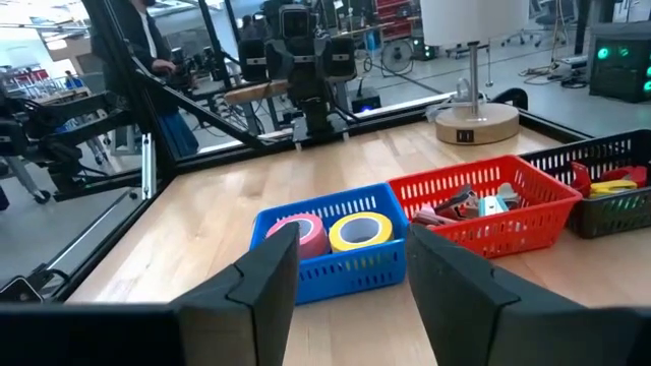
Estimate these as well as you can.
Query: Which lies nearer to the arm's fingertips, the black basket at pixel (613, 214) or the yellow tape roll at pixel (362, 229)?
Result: yellow tape roll
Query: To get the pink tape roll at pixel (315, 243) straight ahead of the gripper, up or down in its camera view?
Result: down
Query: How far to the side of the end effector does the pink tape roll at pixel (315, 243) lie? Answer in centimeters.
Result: left: 1.9
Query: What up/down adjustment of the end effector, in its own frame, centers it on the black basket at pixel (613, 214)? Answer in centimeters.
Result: down: 7.4
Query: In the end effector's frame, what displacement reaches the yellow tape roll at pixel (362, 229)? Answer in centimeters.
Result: right: 2.7, down: 10.2, forward: 19.4
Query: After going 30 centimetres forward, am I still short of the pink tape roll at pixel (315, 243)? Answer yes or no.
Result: No
